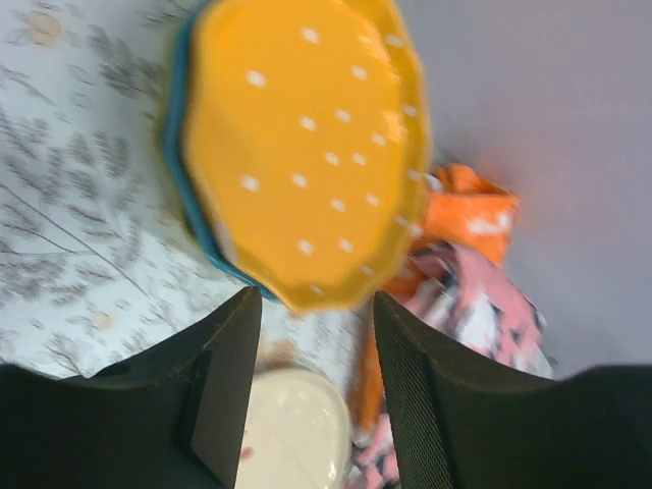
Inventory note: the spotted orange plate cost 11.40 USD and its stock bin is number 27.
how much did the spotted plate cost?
11.40 USD
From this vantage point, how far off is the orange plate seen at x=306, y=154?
22.5 cm
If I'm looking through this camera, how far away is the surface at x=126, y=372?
7.1 cm
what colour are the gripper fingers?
The gripper fingers are black.
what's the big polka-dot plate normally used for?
Serving or holding food.
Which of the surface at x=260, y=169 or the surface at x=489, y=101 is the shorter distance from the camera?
The surface at x=260, y=169
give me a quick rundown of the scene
A spotted orange plate sits over a teal-rimmed one on a surface with a floral pattern, with the gripper reaching in from the bottom. Part of another pale round dish shows between the fingers. On the right there's some orange material and a pinkish patterned fabric next to a plain grey area.
